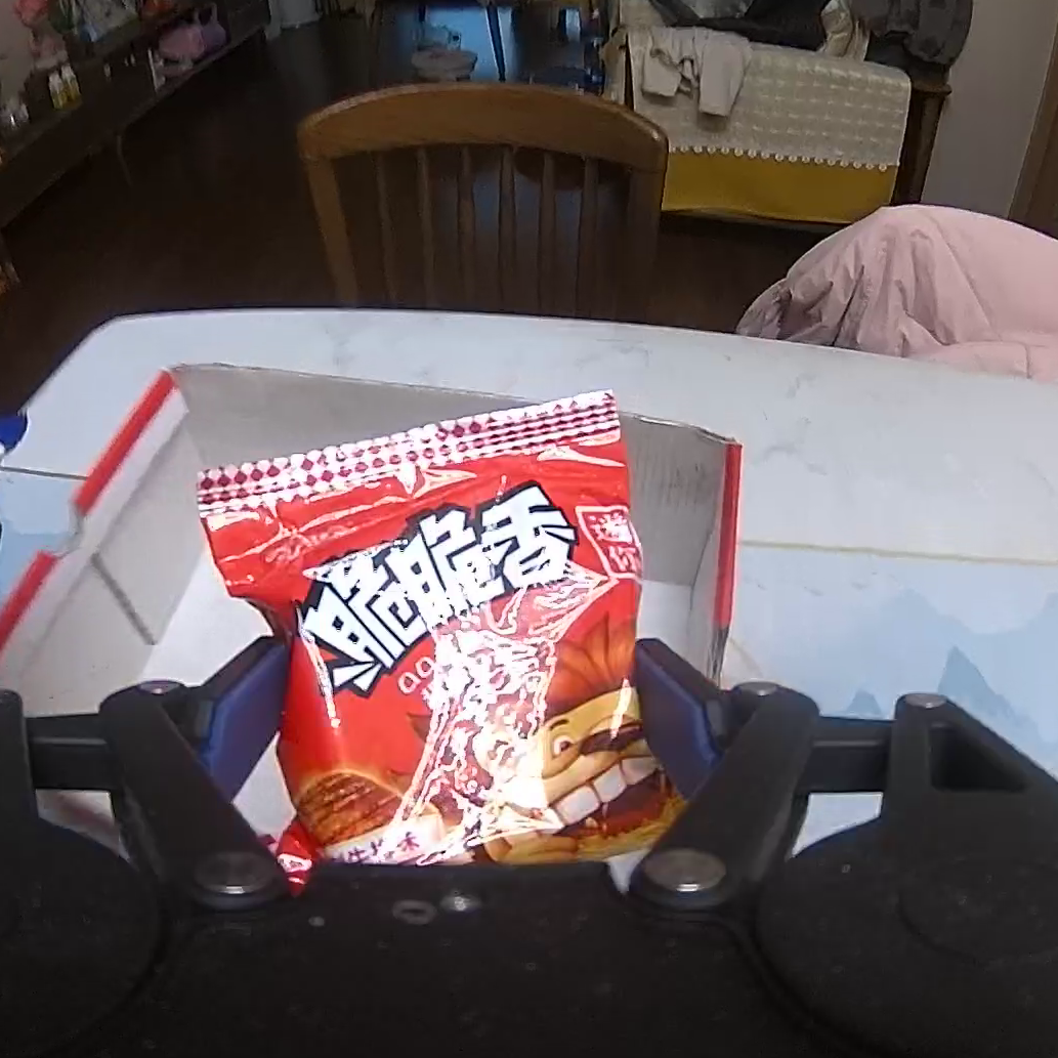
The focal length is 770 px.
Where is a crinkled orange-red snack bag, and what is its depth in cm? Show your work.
Pixel: (448, 579)
Endpoints: (288, 683), (635, 617)
Size in the image = √((635 - 288)² + (683 - 617)²) = 353 px
True size ≈ 6.6 cm
Distance = focal length × true size / size in the image = 770 × 6.6 / 353 = 14.4 cm
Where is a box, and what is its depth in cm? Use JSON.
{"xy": [134, 601], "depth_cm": 35.7}
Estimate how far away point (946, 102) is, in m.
1.509
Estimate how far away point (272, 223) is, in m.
2.201
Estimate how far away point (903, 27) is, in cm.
137.5
